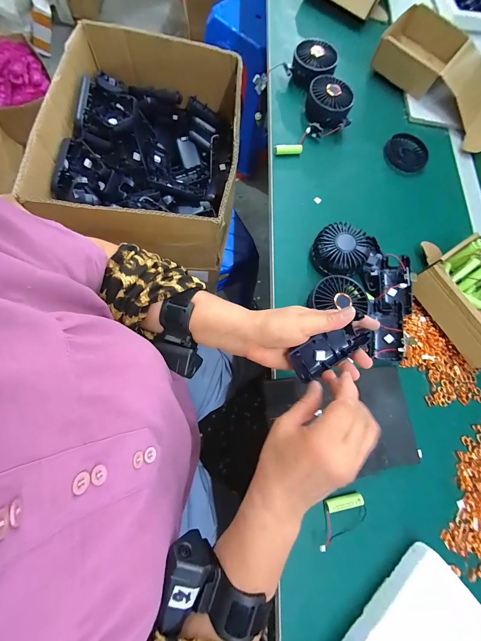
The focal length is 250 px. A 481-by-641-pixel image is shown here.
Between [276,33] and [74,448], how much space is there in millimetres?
849

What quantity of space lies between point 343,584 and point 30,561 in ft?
1.19

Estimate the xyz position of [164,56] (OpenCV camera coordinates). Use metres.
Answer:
(-0.136, -0.470, 0.454)

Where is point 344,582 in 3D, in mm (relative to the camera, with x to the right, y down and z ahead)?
(130, 329, 320)

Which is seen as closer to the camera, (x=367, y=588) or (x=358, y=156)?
(x=367, y=588)

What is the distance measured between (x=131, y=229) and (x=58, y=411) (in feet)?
0.89

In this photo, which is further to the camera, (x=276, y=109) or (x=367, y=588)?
(x=276, y=109)

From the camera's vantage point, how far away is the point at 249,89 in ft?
3.25

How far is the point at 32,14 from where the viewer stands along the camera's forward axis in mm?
1113

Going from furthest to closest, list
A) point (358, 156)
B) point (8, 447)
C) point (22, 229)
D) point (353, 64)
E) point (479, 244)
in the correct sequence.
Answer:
point (353, 64) > point (358, 156) > point (479, 244) > point (22, 229) > point (8, 447)

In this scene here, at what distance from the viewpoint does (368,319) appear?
0.29 metres

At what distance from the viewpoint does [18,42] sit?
960 mm

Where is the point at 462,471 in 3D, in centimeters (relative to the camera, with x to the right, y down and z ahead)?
(32.1, 21.8, 36.9)

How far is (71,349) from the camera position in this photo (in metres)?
0.18

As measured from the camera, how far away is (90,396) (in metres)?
0.18

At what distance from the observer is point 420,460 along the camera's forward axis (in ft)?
1.20

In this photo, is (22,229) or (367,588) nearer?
(22,229)

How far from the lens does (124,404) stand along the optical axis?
206mm

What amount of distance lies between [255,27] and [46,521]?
1.42m

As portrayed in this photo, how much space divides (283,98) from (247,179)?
816 millimetres

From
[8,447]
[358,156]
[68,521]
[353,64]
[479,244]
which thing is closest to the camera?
[8,447]

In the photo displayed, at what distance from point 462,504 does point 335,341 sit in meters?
0.32

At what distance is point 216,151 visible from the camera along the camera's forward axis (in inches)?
20.34
